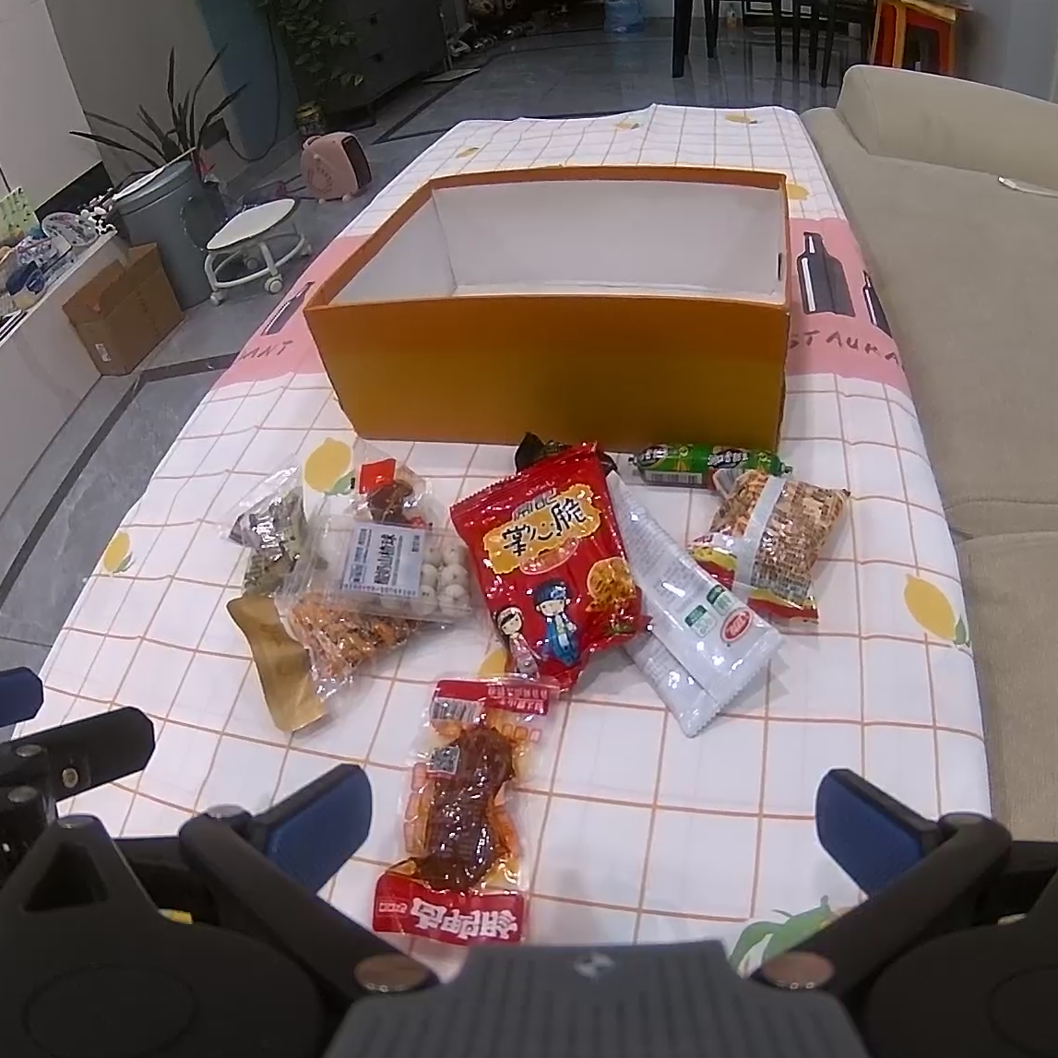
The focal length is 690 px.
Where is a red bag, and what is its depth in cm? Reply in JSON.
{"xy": [542, 539], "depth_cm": 34.8}
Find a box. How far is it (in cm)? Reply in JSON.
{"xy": [614, 305], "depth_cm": 33.9}
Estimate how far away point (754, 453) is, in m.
0.393
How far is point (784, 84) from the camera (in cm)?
239.7
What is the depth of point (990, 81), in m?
1.656
